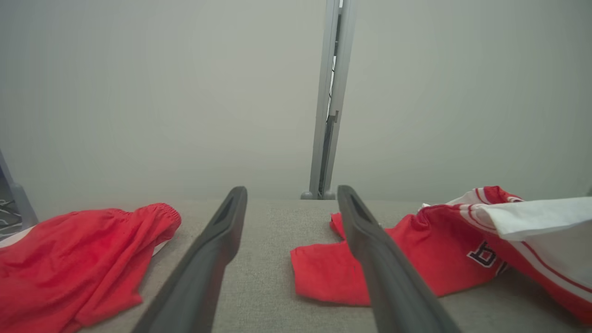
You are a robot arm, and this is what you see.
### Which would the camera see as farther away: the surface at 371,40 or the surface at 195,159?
The surface at 195,159

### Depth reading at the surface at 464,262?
Around 25.8 cm

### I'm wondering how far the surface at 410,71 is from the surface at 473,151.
Around 34.1 cm

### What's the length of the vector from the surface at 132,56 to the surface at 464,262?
Around 77.9 cm

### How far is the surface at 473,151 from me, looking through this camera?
Around 70.5 cm

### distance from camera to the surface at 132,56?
Around 54.7 cm

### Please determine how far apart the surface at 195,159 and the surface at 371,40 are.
Around 58.3 cm

